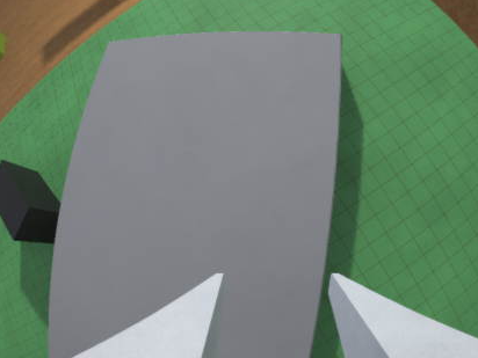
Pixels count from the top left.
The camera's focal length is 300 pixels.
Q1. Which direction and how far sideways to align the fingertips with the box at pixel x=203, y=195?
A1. Left: 3.4 cm

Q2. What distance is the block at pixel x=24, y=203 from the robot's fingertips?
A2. 16.7 cm

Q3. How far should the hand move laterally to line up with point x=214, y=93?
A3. Left: 3.1 cm

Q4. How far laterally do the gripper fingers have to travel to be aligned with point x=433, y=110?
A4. Right: 10.2 cm

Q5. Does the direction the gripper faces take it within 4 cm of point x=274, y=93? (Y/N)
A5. N

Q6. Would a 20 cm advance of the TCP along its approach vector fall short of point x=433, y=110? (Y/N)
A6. N

